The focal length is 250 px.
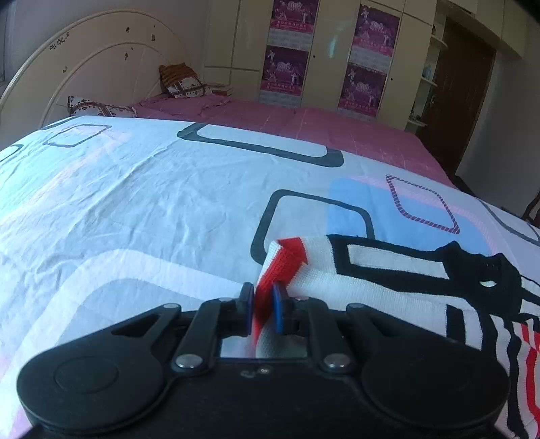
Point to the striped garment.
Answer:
(387, 286)

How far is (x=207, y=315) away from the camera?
0.277ft

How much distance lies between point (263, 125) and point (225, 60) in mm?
1270

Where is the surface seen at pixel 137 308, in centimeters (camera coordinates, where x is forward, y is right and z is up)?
(13.2, -7.7, -4.8)

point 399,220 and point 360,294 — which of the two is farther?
point 399,220

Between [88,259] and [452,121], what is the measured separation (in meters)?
3.434

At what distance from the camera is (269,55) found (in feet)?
6.117

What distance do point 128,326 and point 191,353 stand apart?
0.030 metres

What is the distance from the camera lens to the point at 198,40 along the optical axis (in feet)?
5.482

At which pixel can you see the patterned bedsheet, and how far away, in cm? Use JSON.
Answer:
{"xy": [152, 202], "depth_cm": 21.0}

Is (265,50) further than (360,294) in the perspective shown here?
Yes

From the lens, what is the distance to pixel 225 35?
5.796 ft

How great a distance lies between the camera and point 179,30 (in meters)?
1.325

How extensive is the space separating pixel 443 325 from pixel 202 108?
157.6 cm

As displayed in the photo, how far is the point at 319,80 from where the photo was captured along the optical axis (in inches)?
76.42

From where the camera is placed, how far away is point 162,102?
1.272 metres

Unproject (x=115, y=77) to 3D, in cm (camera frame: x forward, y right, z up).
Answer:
(94.2, -76.1, 77.4)

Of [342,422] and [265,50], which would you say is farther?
[265,50]

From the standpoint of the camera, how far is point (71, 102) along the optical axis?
0.720 metres
